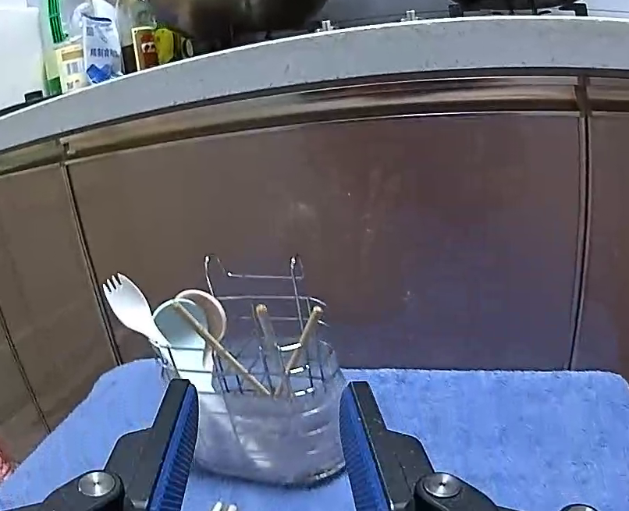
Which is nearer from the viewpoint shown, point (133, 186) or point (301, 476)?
point (301, 476)

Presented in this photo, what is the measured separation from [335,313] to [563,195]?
0.256 metres

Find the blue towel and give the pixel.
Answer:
(492,440)

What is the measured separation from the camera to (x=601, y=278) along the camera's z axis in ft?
1.325

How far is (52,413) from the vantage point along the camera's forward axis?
28.89 inches

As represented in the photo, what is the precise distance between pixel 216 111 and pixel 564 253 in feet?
1.174

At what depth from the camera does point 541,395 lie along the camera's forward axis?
0.413 meters

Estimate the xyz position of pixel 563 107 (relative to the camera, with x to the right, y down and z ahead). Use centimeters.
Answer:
(21.7, -12.7, 36.2)

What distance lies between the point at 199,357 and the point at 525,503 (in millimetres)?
275

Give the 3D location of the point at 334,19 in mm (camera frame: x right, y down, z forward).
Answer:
(49, -487, 909)

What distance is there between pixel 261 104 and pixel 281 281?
0.597ft

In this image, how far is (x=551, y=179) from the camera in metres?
0.388

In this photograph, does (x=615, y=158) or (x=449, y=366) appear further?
(x=449, y=366)

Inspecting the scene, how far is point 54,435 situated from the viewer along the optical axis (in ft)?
1.431

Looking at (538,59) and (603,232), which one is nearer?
(538,59)

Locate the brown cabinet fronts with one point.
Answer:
(414, 222)

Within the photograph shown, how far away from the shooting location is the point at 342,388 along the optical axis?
35.4 centimetres

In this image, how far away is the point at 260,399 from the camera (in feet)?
1.072

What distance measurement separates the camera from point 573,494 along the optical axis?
0.974 ft
